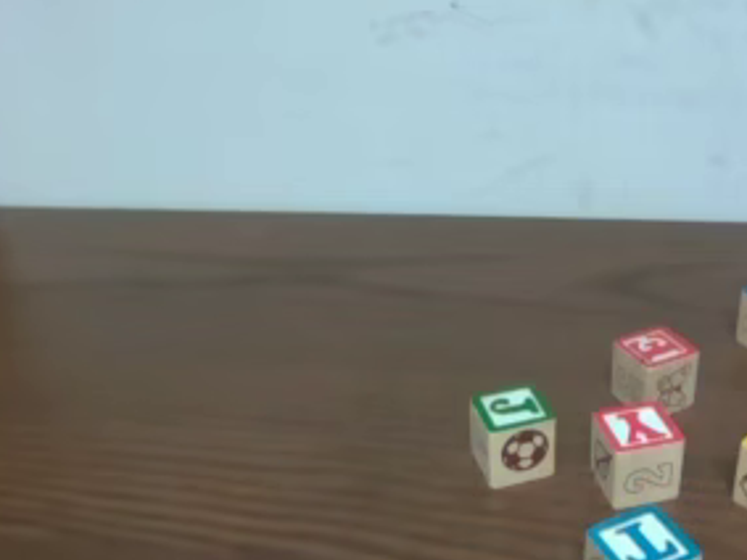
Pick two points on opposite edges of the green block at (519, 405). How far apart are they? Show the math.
Physical size ≈ 2.9 cm
Edges: (481, 414), (546, 400)
Size in pixels = √((546 − 481)² + (414 − 400)²) = 66 px
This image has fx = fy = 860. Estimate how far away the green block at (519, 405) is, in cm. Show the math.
Distance from the camera = focal length × physical size ÷ size in pixels = 860 × 2.9 ÷ 66 = 37.8 cm
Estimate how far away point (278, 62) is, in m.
0.601
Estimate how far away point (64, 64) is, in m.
0.633
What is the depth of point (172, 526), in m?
0.362
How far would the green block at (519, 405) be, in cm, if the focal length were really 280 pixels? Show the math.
Distance from the camera = focal length × physical size ÷ size in pixels = 280 × 2.9 ÷ 66 = 12.3 cm
